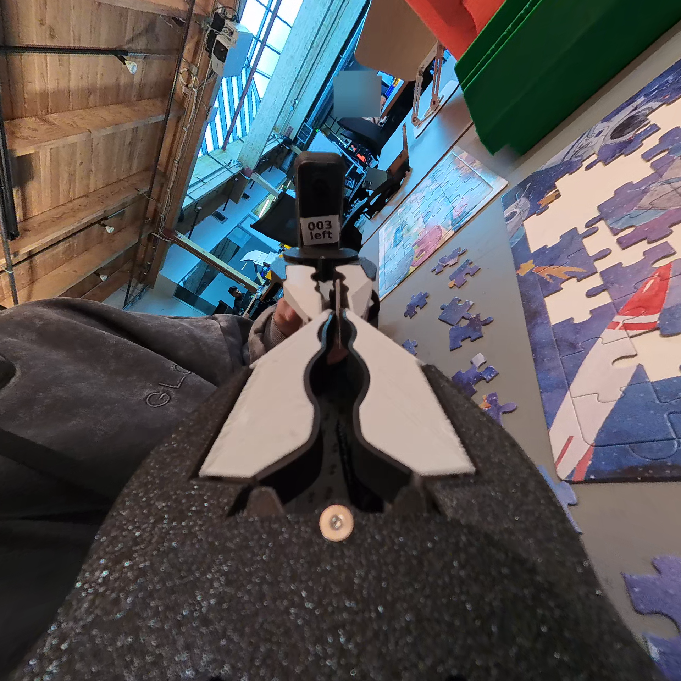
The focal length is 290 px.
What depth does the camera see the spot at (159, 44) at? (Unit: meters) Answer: roughly 3.691 meters
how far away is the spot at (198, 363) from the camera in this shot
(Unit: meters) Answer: roughly 0.369 meters
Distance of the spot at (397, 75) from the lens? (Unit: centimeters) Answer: roughly 100.5 centimeters
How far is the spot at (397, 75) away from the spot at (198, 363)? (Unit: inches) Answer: roughly 47.8 inches
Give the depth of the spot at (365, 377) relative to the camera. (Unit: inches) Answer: roughly 3.6 inches
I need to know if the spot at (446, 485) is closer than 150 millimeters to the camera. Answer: yes
